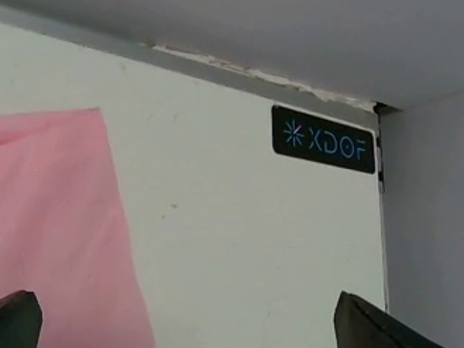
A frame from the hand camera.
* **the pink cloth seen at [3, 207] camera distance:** 26 centimetres.
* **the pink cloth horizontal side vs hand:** Left.
